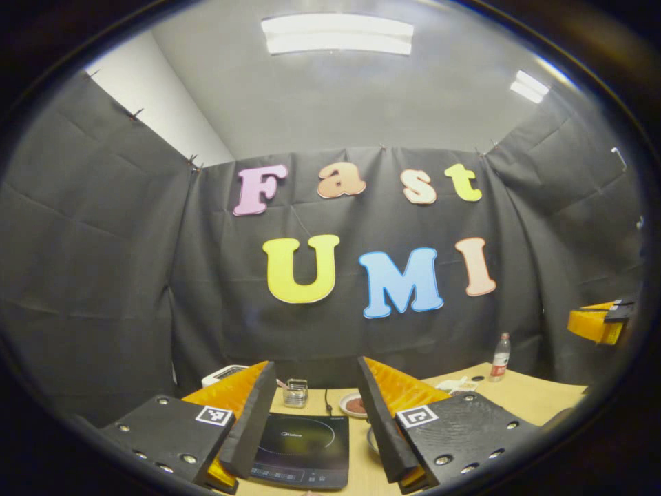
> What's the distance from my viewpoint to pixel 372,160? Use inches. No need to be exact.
The depth of pixel 372,160 is 46 in.
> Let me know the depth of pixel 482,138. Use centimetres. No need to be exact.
Seen from the camera, pixel 482,138 lies at a depth of 189 cm.
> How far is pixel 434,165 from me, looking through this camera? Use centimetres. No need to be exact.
Pixel 434,165 appears at a camera distance of 111 cm.
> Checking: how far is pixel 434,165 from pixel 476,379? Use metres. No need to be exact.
The distance of pixel 434,165 from pixel 476,379 is about 1.26 m.
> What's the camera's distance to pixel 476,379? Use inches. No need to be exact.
Pixel 476,379 sits 23 in from the camera.
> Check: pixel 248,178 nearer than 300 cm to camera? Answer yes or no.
Yes
